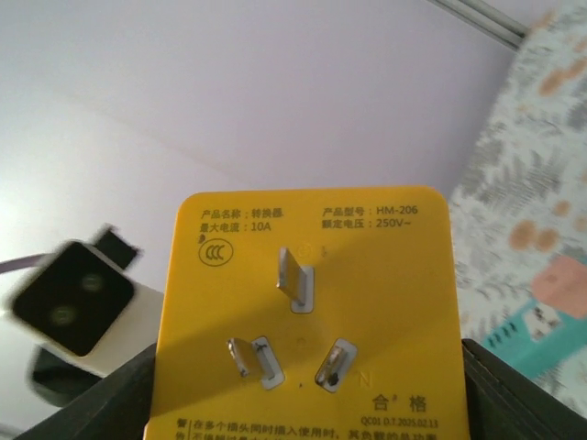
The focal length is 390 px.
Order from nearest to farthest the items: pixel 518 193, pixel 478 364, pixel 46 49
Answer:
pixel 478 364
pixel 518 193
pixel 46 49

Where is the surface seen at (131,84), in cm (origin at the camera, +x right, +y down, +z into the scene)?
(-26.3, -22.0, 64.7)

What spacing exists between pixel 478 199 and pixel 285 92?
361mm

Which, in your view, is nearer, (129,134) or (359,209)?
(359,209)

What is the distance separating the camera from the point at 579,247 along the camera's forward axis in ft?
1.29

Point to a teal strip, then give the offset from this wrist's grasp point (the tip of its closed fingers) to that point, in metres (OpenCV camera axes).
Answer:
[567,341], offset (0.243, 0.075, 0.249)

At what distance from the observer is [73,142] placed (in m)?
0.64

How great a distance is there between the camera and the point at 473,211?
598 millimetres

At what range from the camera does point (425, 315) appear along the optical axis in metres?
0.08

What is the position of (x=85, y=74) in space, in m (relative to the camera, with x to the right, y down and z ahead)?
(-0.332, -0.233, 0.638)

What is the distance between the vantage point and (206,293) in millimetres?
86

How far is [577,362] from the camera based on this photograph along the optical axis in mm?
345

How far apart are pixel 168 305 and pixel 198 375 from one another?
0.66 inches

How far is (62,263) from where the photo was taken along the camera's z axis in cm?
17.4

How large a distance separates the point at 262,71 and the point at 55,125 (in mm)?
345

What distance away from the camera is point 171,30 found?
25.46 inches

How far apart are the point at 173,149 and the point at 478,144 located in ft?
1.70

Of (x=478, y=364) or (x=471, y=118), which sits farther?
(x=471, y=118)
